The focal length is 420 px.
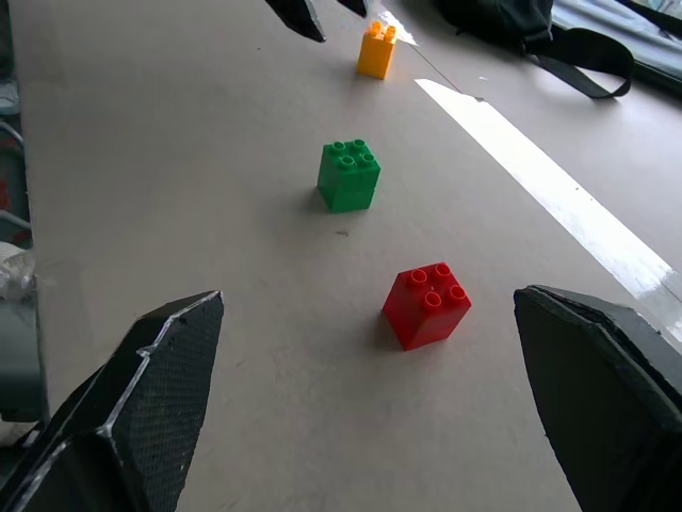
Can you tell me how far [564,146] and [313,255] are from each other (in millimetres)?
283

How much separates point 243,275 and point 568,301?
0.610ft

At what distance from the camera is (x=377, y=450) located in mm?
190

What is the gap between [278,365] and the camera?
0.209 meters

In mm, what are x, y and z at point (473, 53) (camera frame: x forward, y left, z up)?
(495, -166, 239)

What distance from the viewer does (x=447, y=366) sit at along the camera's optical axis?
223 mm

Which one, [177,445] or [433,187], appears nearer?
[177,445]

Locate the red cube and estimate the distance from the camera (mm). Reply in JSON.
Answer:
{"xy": [428, 305], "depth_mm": 200}

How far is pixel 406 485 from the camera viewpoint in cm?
18.2

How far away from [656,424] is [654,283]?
0.972ft

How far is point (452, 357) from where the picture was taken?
22.7 cm

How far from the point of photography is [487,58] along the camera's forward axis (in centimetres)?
49.3

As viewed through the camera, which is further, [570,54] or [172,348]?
[570,54]

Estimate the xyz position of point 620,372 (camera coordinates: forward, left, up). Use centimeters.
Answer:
(6.3, -4.4, -1.8)

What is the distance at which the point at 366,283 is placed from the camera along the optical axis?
251 mm

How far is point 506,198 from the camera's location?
0.326m

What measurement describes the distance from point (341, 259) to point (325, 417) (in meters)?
0.097

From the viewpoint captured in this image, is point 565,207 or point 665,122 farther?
point 665,122
